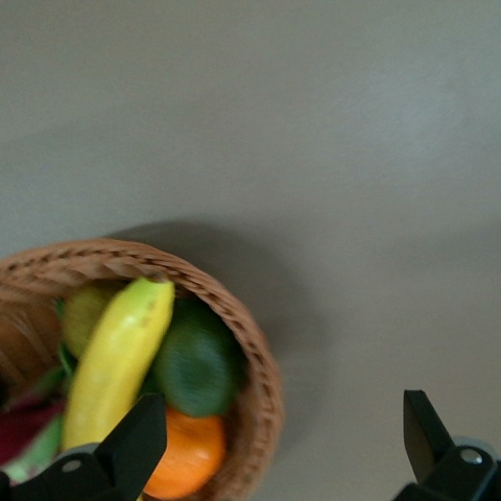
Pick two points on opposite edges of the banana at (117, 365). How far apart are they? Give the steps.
Actual size ≈ 4.1 cm
Endpoints: (85, 351), (143, 377)
Apparent size = √((143 - 85)² + (377 - 351)²) = 64 px
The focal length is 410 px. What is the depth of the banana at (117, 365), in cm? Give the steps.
Depth = focal length · actual size / apparent size = 410 · 4.1 / 64 = 26.3 cm
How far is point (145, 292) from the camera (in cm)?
25.1
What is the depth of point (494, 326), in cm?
35.4
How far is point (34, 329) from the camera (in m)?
0.327
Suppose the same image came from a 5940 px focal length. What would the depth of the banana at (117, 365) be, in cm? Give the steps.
Depth = focal length · actual size / apparent size = 5940 · 4.1 / 64 = 380.5 cm
